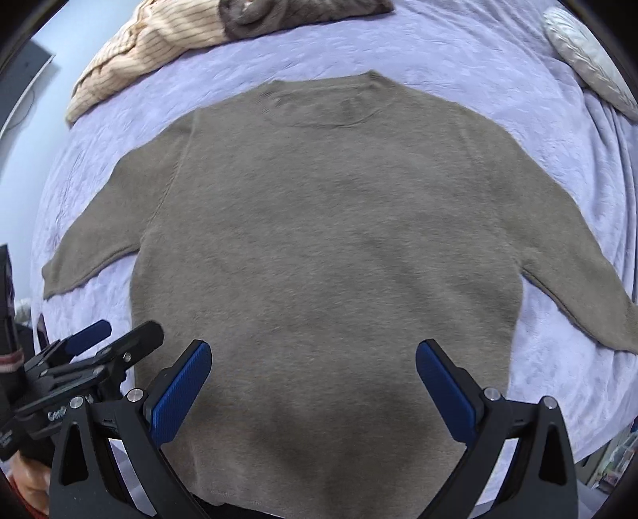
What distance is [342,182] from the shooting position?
8.67 inches

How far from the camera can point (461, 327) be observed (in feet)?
0.618

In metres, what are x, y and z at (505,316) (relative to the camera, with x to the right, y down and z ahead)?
(0.184, 0.042, 0.180)

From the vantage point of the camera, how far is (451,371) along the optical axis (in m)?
0.079

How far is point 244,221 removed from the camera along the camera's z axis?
0.231 m

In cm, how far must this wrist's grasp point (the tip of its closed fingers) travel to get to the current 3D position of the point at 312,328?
7.8

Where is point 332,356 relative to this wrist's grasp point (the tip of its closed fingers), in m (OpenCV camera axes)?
(0.015, 0.034, 0.072)

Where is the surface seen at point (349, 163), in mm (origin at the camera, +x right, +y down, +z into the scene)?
(35, -106, 221)

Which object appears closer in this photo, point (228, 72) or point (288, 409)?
point (288, 409)

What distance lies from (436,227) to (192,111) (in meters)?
0.348

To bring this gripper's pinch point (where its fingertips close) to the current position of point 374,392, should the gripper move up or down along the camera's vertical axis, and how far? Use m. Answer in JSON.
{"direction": "down", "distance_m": 0.067}

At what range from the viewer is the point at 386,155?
8.53 inches

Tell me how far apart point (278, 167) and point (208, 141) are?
113 mm

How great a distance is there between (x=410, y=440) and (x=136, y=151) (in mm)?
514

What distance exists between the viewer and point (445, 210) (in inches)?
7.92

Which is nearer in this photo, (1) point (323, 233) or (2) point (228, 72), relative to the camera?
(1) point (323, 233)

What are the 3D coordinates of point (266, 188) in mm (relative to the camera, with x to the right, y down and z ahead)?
(-47, -84, 232)

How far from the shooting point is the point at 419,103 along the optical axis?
0.710ft

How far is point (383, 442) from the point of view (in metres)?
0.178

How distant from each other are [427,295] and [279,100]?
0.275 metres

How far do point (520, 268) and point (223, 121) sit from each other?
0.381 metres

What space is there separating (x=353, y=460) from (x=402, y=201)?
24.5cm

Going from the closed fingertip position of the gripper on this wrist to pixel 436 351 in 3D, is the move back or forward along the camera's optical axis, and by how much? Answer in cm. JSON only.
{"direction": "back", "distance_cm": 3.5}

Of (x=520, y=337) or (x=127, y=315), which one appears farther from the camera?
(x=127, y=315)

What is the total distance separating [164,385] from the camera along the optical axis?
7.2 centimetres
